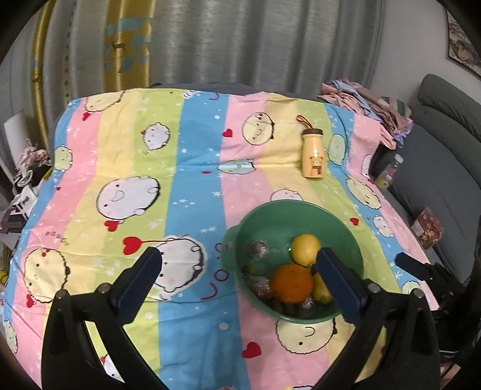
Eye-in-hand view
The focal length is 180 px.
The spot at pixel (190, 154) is 2.5 cm above the tabletop.
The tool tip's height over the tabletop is 16.7 cm.
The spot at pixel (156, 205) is 0.0 cm above the tabletop.
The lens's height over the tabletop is 28.0 cm.
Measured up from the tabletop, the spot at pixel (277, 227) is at 2.9 cm.
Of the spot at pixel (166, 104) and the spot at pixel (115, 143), the spot at pixel (115, 143) is lower.
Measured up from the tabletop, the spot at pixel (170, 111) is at 14.1 cm.
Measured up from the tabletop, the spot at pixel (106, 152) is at 5.4 cm.
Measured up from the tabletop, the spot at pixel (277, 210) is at 6.3 cm.
